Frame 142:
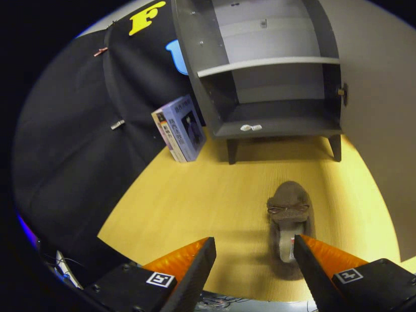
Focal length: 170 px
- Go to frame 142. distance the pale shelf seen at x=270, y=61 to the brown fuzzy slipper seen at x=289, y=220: 39cm
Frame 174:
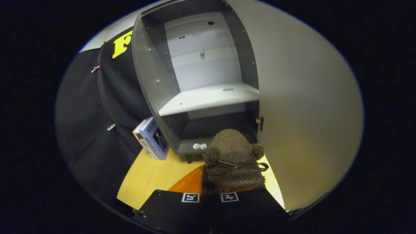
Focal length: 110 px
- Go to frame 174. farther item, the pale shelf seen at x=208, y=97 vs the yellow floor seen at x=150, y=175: the yellow floor
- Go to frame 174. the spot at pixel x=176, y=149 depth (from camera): 41cm
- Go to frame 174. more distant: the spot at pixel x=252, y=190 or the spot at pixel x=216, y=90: the spot at pixel x=216, y=90
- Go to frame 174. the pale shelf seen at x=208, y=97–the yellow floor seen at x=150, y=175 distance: 56cm
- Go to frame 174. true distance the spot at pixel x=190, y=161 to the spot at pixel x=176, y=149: 15cm
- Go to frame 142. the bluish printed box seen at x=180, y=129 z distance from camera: 58cm
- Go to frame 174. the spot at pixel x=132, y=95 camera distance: 61cm
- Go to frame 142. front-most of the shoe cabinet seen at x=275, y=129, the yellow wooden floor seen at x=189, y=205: the shoe cabinet
